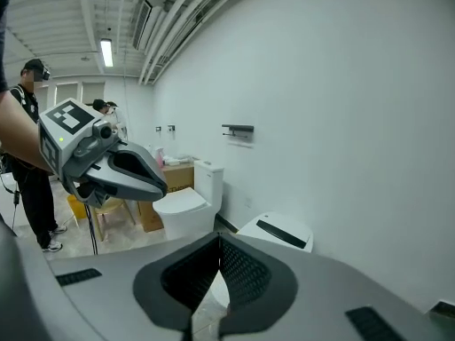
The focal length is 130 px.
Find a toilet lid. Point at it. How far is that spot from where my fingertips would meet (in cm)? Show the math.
Where the fingertips would meet: at (213, 229), depth ~ 10.7 cm
Toilet lid: at (182, 201), depth ~ 117.2 cm
Forward = object depth - fingertip depth = 117.2 - 10.7 = 106.5 cm
Right of the fingertips ~ -34.9 cm
Down from the fingertips ~ 25.9 cm
Straight-line distance = sqrt(forward**2 + right**2 + down**2) = sqrt(106.5**2 + (-34.9)**2 + 25.9**2) = 115.0 cm
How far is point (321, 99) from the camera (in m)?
0.62
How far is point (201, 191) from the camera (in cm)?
131.5
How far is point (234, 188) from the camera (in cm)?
131.5
